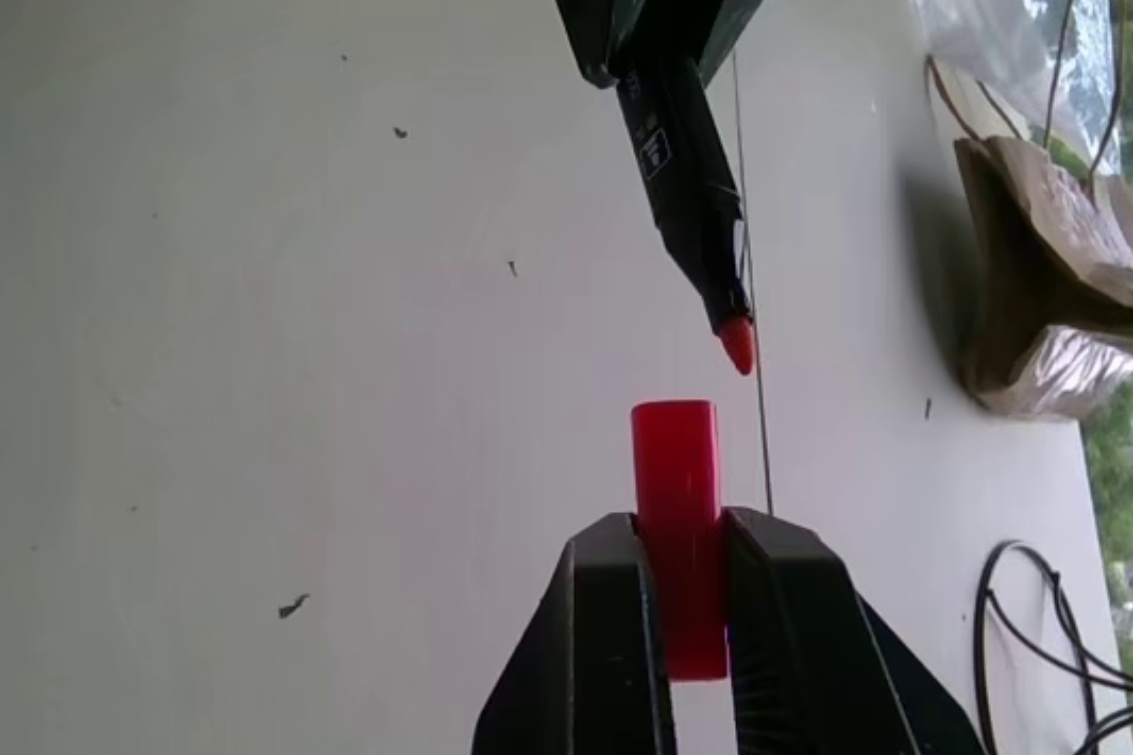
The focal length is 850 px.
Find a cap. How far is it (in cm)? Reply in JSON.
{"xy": [674, 466], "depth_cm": 10.1}
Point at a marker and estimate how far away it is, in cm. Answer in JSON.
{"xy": [683, 171], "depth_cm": 12.2}
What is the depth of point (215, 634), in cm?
15.2
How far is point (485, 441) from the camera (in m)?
0.210
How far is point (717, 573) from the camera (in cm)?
9.7
